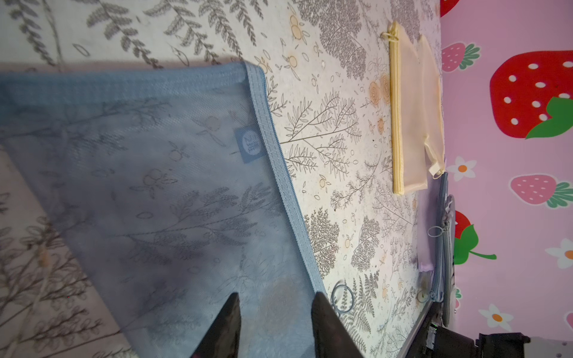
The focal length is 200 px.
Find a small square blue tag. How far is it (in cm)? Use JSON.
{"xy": [249, 139], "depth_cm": 13.3}
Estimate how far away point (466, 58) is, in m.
0.51
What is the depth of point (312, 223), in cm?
17.5
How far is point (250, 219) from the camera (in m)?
0.13
